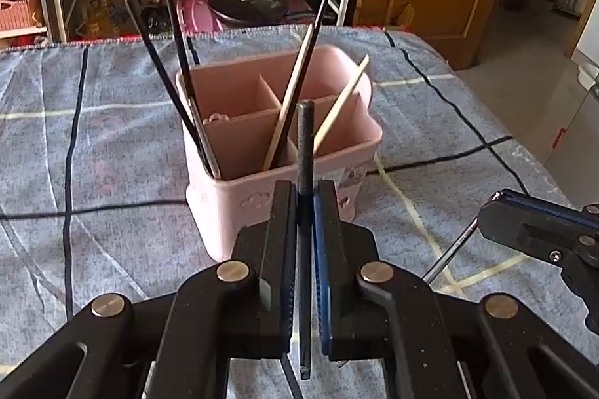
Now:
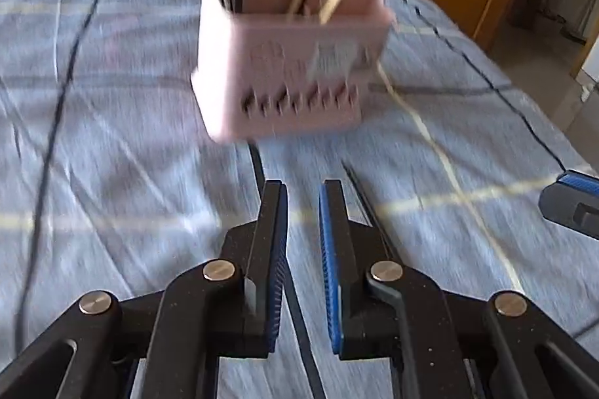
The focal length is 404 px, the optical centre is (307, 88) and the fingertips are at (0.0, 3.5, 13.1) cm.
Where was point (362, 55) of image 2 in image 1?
[350, 174]
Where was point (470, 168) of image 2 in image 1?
[462, 252]
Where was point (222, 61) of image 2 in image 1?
[213, 212]
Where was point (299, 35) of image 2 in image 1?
[285, 178]
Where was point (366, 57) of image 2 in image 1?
[353, 175]
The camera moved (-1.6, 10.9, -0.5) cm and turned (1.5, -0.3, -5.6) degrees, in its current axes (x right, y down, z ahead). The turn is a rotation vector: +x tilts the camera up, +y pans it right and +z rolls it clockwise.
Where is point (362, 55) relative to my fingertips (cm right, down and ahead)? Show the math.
In image 1: (350, 174)
Lens distortion: small
Corrected for the turn = (350, 174) rotated by (-1.5, 0.3, 5.6) degrees = (343, 189)
Shift in y = 189 − 55 = 134 px
Pixels from centre = 189 − 88 = 101 px
Depth = (focal length × move down − pixels from centre × move ahead) / shift = (404 × 10.9 − 101 × (-0.5)) / 134 = (4403.6 − (-50.5)) / 134 = 4454.1 / 134 = 33.2 cm
Right of the camera = (x − centre x) × depth / focal length = (362 − 307) × 33.2 / 404 = 4.5 cm
Down from the camera = (y − centre y) × depth / focal length = (55 − 88) × 33.2 / 404 = -2.7 cm
Offset = (right, down, depth) − fingertips = (4.5, -2.7, 33.2) − (0.0, 3.5, 13.1) = (4.5, -6.2, 20.1) cm
Would the fingertips close on that exact spot? no
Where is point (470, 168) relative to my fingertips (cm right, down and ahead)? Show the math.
In image 1: (462, 252)
Lens distortion: too large to triangulate
Estimated depth ≈ 35.0 cm
Right of the camera ≈ 15.2 cm
Down from the camera ≈ 7.5 cm
Offset = (right, down, depth) − fingertips = (15.2, 7.5, 35.0) − (0.0, 3.5, 13.1) = (15.2, 4.0, 21.9) cm
Would the fingertips close on that exact spot? no
